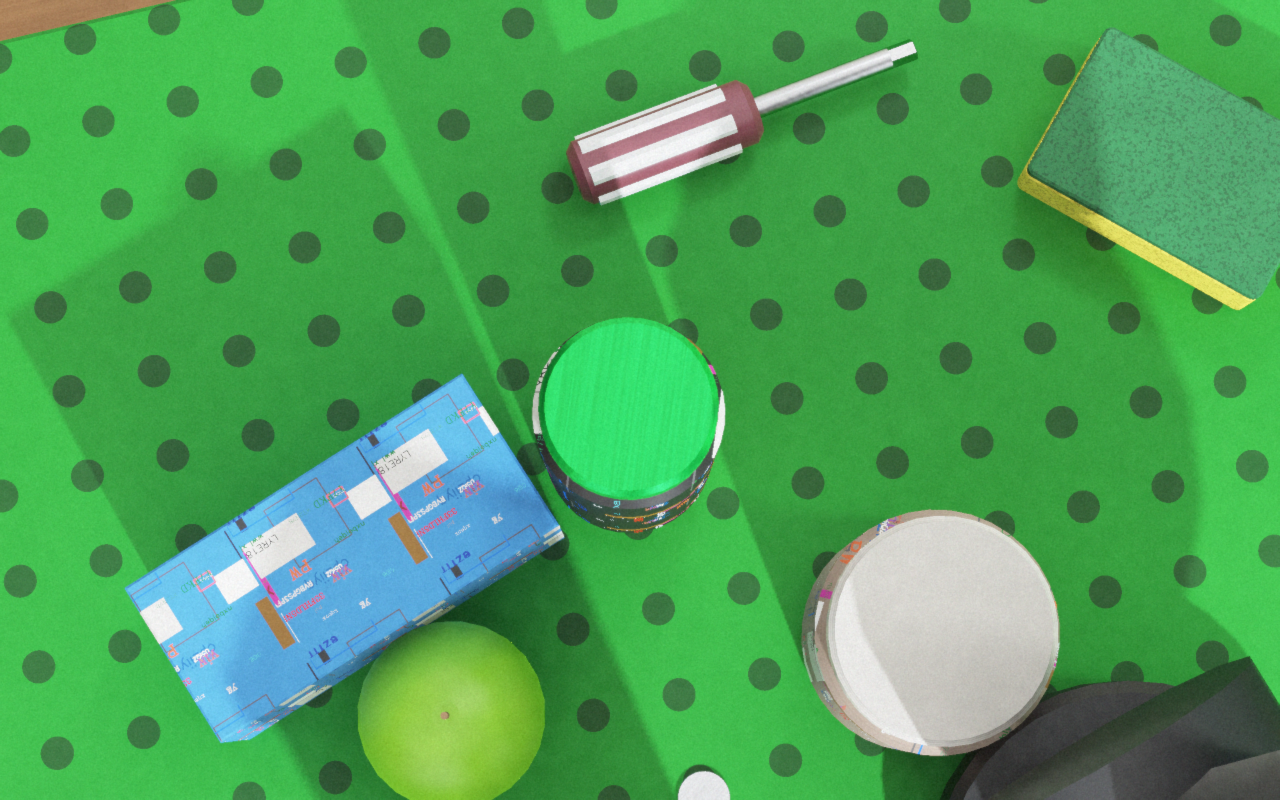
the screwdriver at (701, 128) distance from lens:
0.989 m
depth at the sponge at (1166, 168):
0.981 m
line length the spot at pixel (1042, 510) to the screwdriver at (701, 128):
0.185 m
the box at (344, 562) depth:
0.925 m
